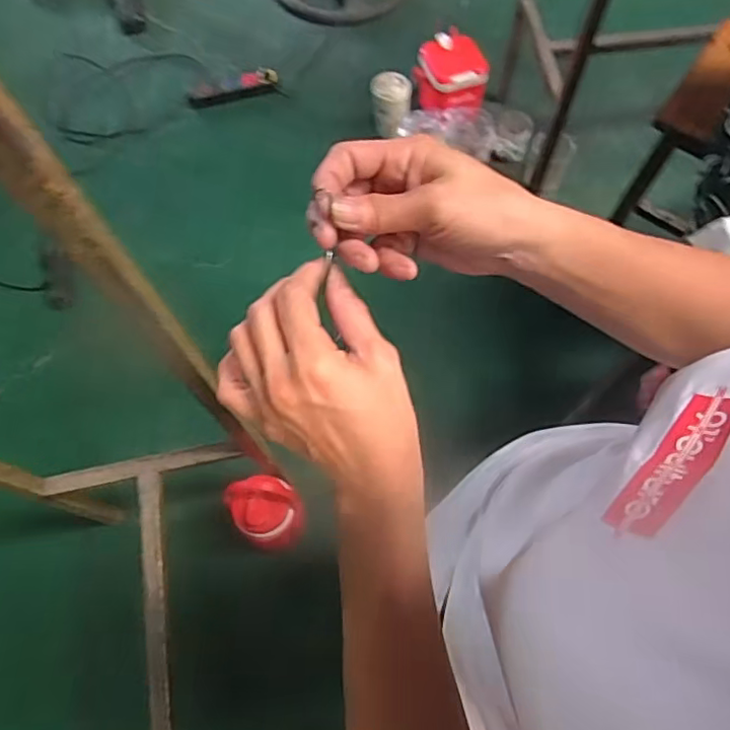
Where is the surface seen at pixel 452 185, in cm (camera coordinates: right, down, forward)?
(4.5, -9.2, 30.6)

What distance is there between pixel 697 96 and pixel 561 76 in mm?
586

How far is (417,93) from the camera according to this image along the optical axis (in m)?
1.673

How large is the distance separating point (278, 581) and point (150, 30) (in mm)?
1699

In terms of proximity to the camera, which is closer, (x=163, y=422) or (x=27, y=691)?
(x=27, y=691)

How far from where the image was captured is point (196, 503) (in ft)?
4.134

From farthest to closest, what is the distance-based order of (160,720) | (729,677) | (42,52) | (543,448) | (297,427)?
(42,52) → (160,720) → (543,448) → (297,427) → (729,677)

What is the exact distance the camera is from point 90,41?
188.4 centimetres

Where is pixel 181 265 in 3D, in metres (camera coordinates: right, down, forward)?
(-0.464, -0.255, 1.553)

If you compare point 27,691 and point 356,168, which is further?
point 27,691

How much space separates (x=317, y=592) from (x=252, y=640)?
0.513 ft

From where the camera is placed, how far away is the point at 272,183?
5.046 feet

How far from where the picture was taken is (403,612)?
1.008 ft

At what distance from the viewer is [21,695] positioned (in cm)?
118.8

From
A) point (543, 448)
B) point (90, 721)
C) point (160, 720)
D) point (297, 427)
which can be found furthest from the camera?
point (90, 721)

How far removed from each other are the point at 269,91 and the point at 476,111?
607 millimetres

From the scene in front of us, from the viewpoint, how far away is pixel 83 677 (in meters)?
1.202

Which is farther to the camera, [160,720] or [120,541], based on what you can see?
[120,541]

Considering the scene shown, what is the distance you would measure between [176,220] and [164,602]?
92.7 cm

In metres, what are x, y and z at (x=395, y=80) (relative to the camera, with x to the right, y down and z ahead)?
(0.085, -0.771, 1.624)

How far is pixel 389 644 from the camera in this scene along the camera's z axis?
0.302m

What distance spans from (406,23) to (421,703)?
2.093 metres

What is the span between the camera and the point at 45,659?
3.944 feet
